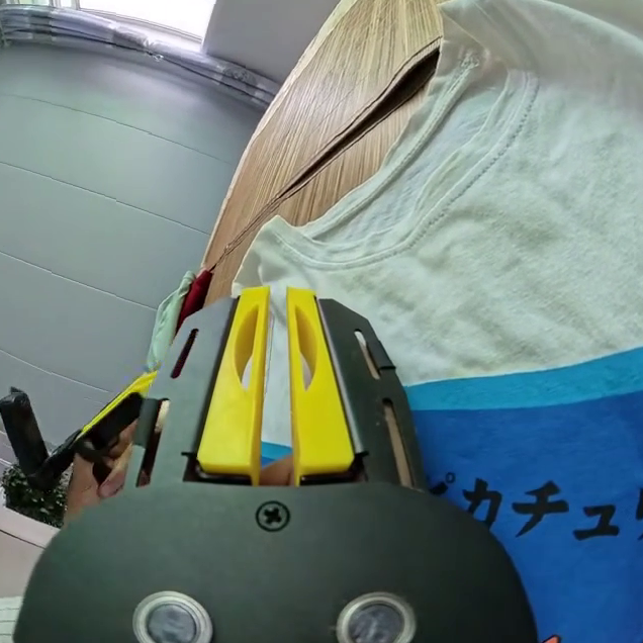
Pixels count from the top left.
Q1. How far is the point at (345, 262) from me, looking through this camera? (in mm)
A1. About 196 mm from the camera.

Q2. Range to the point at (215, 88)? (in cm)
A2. Roughly 159.9 cm.

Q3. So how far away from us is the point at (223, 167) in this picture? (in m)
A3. I'd estimate 1.759 m.

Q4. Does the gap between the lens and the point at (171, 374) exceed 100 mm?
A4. no

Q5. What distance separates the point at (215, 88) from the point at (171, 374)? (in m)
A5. Close to 2.464 m.

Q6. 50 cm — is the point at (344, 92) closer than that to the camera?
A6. yes

